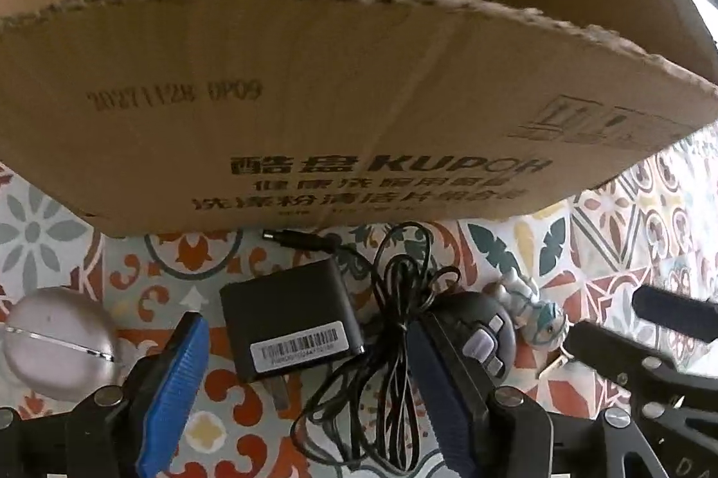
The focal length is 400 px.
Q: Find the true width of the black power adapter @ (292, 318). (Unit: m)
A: 0.051 metres
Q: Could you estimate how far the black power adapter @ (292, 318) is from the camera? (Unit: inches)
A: 6.0 inches
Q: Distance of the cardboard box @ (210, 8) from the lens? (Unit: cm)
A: 4.7 centimetres
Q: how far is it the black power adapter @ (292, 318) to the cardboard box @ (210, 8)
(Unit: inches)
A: 4.9 inches
